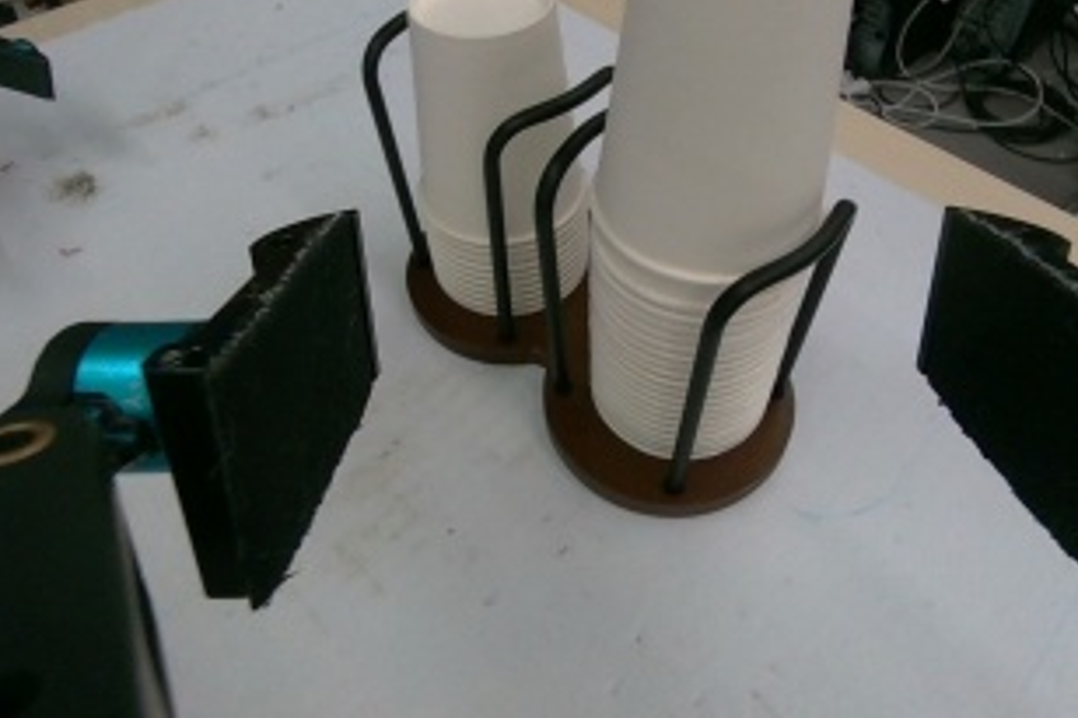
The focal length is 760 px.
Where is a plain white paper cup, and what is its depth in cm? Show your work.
Pixel: (715, 166)
Edge pixels: (617, 59), (835, 91)
Span in the image = √((835 - 617)² + (91 - 59)²) = 220 px
Actual span ≈ 5.6 cm
Distance = focal length × actual span / span in the image = 760 × 5.6 / 220 = 19.3 cm
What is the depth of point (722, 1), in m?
0.168
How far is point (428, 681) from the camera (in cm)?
26.2
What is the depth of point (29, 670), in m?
0.043
